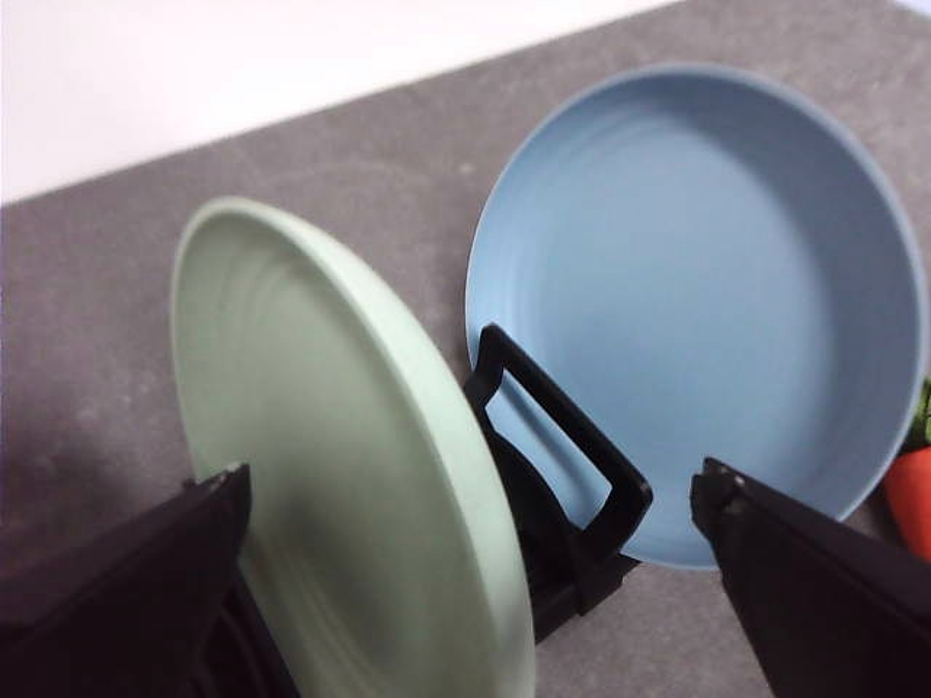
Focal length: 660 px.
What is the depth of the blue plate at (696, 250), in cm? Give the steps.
Actual size ≈ 19.7 cm
Opposite edges: (556, 112), (861, 499)
Size in the image = √((861 − 556)² + (499 − 112)²) = 493 px
Distance from the camera = focal length × actual size ÷ size in the image = 660 × 19.7 ÷ 493 = 26.4 cm
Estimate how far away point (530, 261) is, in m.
0.332
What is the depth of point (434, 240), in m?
0.471
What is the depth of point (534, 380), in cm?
29.7
